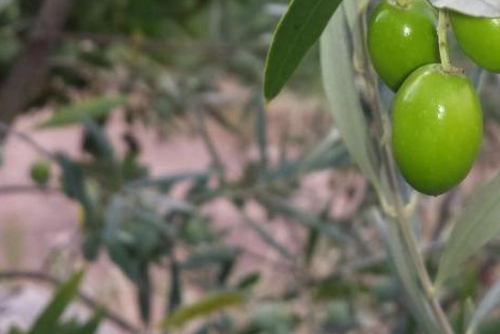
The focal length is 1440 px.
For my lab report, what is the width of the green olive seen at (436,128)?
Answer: 0.016 m
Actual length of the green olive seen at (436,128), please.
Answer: 0.023 m
